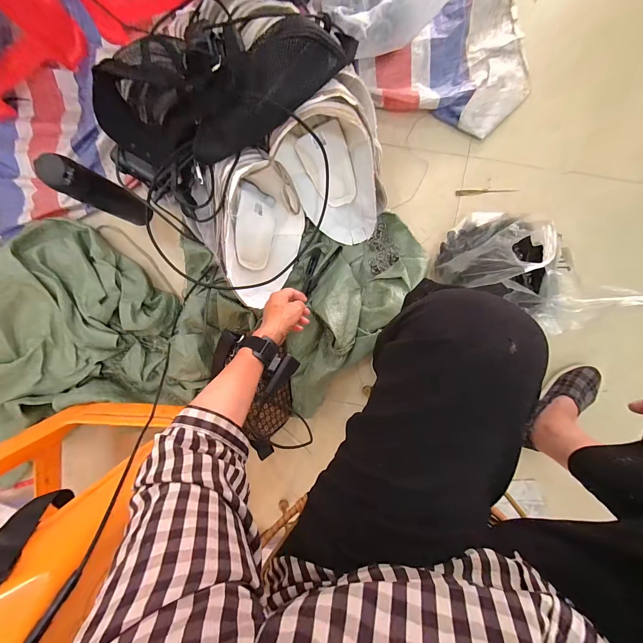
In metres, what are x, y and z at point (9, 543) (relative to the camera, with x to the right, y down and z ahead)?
(-0.317, 0.226, 0.295)

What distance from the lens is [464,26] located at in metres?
0.616

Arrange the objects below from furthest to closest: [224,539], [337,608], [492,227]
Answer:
[492,227] → [224,539] → [337,608]

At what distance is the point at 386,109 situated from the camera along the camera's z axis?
2.122 feet

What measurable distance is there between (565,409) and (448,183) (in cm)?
53.6

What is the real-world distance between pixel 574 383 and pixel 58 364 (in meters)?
1.147

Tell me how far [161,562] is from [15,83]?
110.5 centimetres

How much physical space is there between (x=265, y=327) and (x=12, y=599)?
0.352 meters

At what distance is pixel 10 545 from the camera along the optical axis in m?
0.294

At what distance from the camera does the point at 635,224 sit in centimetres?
74.7

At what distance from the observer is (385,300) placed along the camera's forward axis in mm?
612

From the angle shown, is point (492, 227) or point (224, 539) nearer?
point (224, 539)

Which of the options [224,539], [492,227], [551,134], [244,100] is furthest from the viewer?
[551,134]

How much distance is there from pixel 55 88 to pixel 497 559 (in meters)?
1.195

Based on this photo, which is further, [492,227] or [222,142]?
[492,227]

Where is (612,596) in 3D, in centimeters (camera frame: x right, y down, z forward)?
(30.3, 28.7, 30.3)

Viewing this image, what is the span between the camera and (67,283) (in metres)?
0.654

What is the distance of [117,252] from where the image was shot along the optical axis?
689 mm

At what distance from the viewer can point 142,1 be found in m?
0.721

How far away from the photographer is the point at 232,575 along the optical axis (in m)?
0.189

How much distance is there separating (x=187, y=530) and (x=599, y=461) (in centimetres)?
59.5

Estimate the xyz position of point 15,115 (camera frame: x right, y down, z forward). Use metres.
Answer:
(-0.753, -0.508, 0.714)

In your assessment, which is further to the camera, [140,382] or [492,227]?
[140,382]
